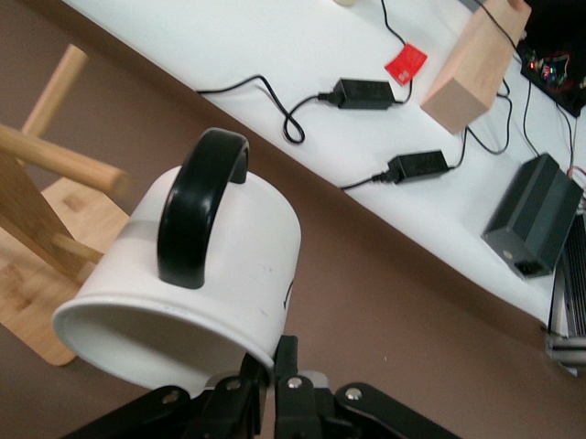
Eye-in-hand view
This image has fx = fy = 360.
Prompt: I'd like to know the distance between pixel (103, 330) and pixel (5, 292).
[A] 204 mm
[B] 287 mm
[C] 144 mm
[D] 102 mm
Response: B

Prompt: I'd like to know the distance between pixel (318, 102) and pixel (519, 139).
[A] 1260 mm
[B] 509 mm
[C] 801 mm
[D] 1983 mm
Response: B

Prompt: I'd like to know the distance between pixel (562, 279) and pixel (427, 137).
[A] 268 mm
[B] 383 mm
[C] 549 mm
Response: B

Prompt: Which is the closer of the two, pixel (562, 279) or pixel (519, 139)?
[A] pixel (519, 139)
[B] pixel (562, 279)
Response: B

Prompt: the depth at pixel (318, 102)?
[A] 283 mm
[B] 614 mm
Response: B

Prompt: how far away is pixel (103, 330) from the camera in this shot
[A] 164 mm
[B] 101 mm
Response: A

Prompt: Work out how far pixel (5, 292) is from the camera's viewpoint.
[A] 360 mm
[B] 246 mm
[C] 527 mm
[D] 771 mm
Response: A

